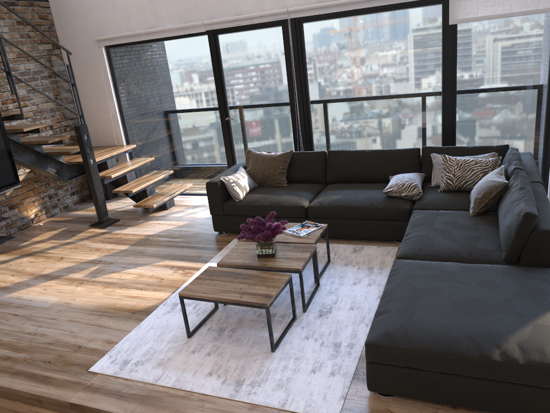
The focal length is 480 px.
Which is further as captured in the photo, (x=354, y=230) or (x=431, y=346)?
(x=354, y=230)

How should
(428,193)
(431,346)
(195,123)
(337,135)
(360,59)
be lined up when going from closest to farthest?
1. (431,346)
2. (428,193)
3. (360,59)
4. (337,135)
5. (195,123)

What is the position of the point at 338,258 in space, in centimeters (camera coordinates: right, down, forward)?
(55, 39, 414)

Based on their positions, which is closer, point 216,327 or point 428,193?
point 216,327

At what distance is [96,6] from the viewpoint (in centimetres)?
598

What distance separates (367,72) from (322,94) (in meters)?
0.56

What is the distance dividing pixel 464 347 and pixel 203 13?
4.69 m

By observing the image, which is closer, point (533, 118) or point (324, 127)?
point (533, 118)

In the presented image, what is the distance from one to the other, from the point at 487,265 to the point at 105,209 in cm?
437

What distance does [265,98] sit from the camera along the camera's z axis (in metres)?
5.67

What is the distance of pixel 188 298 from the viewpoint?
3.12 metres

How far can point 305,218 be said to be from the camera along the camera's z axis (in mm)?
4568

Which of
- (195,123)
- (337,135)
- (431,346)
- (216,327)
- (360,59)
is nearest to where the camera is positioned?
(431,346)

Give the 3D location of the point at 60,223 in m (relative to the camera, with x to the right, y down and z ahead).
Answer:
(-2.71, 0.12, 6.02)

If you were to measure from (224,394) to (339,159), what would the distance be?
2951 millimetres

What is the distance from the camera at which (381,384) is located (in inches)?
97.3

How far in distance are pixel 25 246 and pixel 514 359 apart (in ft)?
16.6

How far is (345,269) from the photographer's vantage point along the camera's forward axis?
393 cm

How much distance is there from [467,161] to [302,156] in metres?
1.70

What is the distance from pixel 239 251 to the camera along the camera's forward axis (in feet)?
12.0

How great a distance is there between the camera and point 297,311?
3.41 metres

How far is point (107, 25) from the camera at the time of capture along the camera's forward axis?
237 inches

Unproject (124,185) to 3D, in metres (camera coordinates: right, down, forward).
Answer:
(-1.88, -0.35, 5.95)
